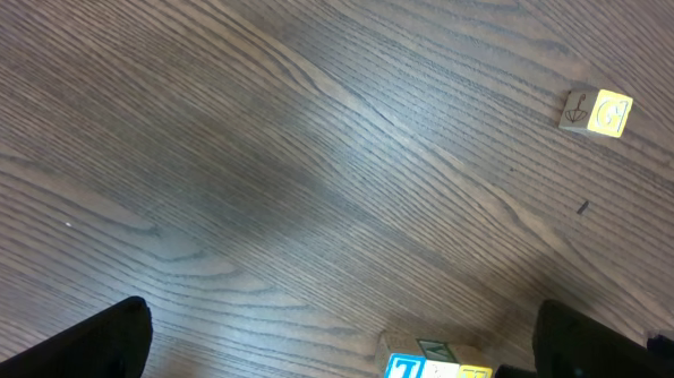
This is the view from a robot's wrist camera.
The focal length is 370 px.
The distance between the camera and point (385,328) comes out to 31.7 centimeters.
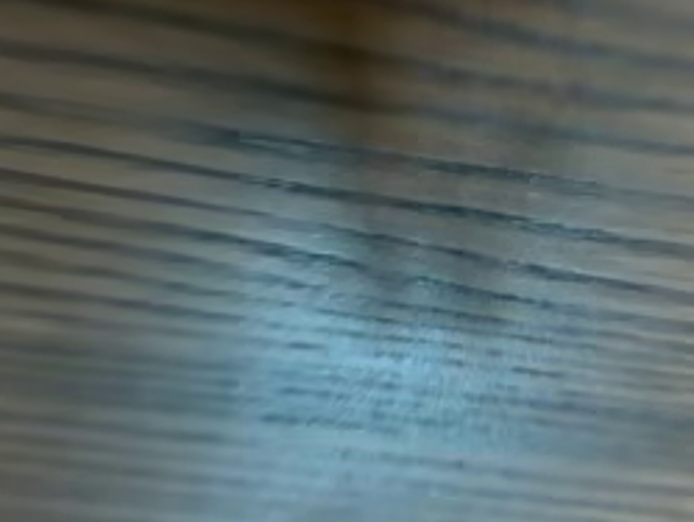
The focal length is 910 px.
The distance between the camera and point (124,202) comes out to 10.4 centimeters.
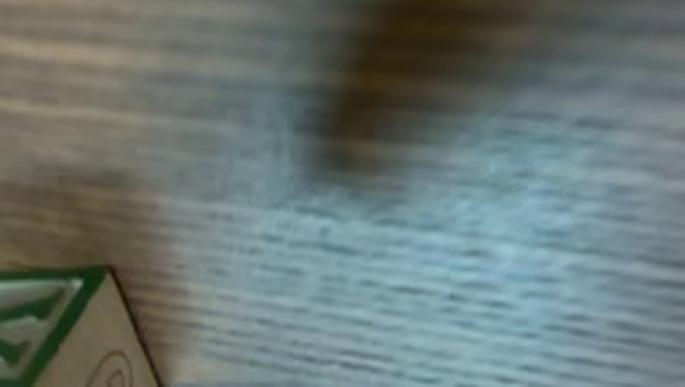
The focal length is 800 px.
The distance between the camera and point (382,13) comes out to 10.0 centimeters.
